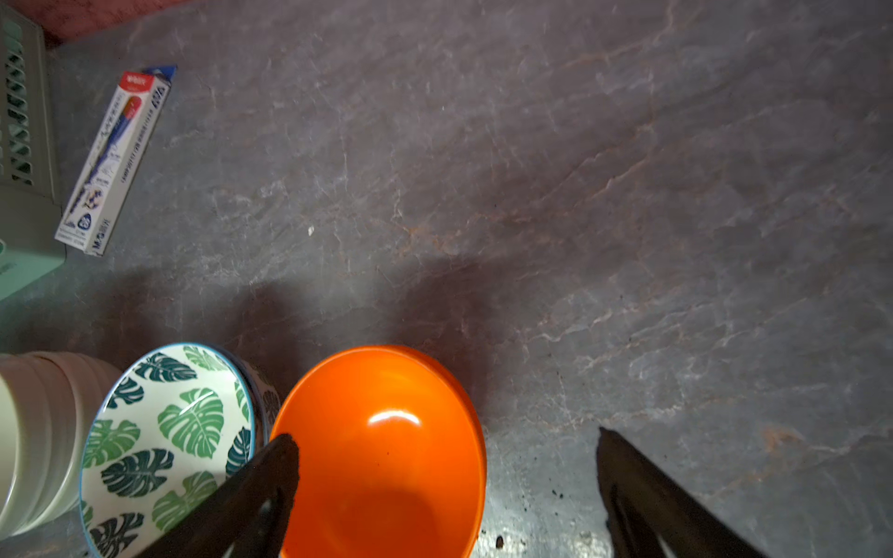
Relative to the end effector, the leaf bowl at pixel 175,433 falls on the left.
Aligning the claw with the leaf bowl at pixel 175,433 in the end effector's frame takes 0.200 m to the left and 0.115 m down.
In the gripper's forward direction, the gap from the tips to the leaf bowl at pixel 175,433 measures 0.095 m.
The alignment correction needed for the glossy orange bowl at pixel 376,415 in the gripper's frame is 0.040 m to the left and 0.069 m down.
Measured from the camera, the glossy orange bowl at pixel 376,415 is 0.190 m away.
